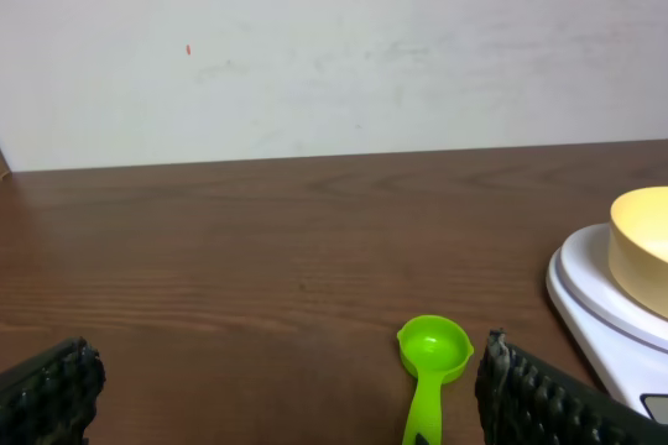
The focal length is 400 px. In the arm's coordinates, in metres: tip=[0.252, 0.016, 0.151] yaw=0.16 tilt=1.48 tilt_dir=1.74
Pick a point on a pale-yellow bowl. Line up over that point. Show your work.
Pale-yellow bowl: at (648, 210)
Where the gripper would land: below the image
Error right in the image ≈ 0.257 m
Error up in the image ≈ 0.194 m
Image right, in the arm's axes = (cos(yaw), sin(yaw)) = (cos(0.16), sin(0.16)) = (0.987, 0.159)
Image up, in the arm's axes = (-sin(yaw), cos(yaw)) = (-0.159, 0.987)
Move = error right * image right + error up * image up = 0.257 * (0.987, 0.159) + 0.194 * (-0.159, 0.987) = (0.223, 0.232) m
Goal = tip + move = (0.252, 0.016) + (0.223, 0.232) = (0.475, 0.248) m
Length of the move = sqrt(0.223^2 + 0.232^2) = 0.322 m
Already lined up (within 0.02 m)? 0.322 >= 0.02, so no
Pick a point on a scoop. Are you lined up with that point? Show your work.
Scoop: at (436, 350)
Where the gripper would land: below the image
Error right in the image ≈ 0.087 m
Error up in the image ≈ 0.128 m
Image right, in the arm's axes = (cos(yaw), sin(yaw)) = (cos(0.16), sin(0.16)) = (0.987, 0.159)
Image up, in the arm's axes = (-sin(yaw), cos(yaw)) = (-0.159, 0.987)
Move = error right * image right + error up * image up = 0.087 * (0.987, 0.159) + 0.128 * (-0.159, 0.987) = (0.066, 0.140) m
Goal = tip + move = (0.252, 0.016) + (0.066, 0.140) = (0.318, 0.156) m
Length of the move = sqrt(0.066^2 + 0.140^2) = 0.155 m
Lined up (within 0.02 m)? 0.155 >= 0.02, so no
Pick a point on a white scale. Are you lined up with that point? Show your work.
White scale: at (631, 341)
Where the gripper would land: below the image
Error right in the image ≈ 0.207 m
Error up in the image ≈ 0.116 m
Image right, in the arm's axes = (cos(yaw), sin(yaw)) = (cos(0.16), sin(0.16)) = (0.987, 0.159)
Image up, in the arm's axes = (-sin(yaw), cos(yaw)) = (-0.159, 0.987)
Move = error right * image right + error up * image up = 0.207 * (0.987, 0.159) + 0.116 * (-0.159, 0.987) = (0.186, 0.147) m
Goal = tip + move = (0.252, 0.016) + (0.186, 0.147) = (0.438, 0.163) m
Length of the move = sqrt(0.186^2 + 0.147^2) = 0.237 m
Lined up (within 0.02 m)? 0.237 >= 0.02, so no
